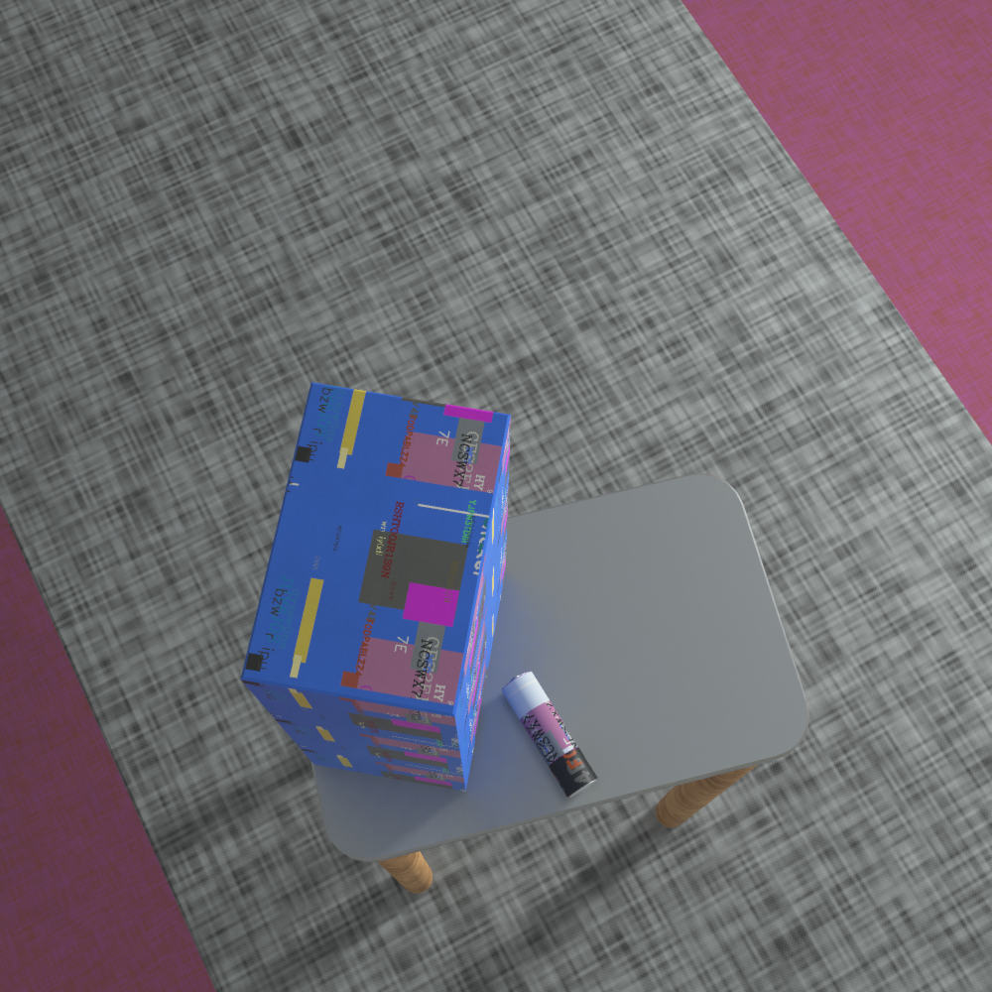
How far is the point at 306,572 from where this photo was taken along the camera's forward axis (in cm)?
39.8

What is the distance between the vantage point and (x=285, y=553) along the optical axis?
400mm

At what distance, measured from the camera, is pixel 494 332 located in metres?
0.956

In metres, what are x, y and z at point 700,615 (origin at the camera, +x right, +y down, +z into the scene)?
(0.085, 0.049, 0.571)

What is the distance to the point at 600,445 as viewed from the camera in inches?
36.56

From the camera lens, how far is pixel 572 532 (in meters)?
0.582

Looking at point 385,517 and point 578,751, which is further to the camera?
point 578,751

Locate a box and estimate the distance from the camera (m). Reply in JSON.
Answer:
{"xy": [385, 584], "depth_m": 0.397}

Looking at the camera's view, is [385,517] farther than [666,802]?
No

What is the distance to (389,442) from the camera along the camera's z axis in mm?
411

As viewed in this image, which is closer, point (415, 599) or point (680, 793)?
point (415, 599)

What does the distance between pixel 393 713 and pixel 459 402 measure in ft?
1.820

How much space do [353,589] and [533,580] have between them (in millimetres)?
188

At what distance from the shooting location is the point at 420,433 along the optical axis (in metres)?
0.412

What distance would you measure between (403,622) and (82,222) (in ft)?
2.254

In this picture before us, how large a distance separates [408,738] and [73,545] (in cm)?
53.0

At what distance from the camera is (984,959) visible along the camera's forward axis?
0.823 m

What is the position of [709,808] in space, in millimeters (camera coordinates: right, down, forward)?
(132, 193, 851)
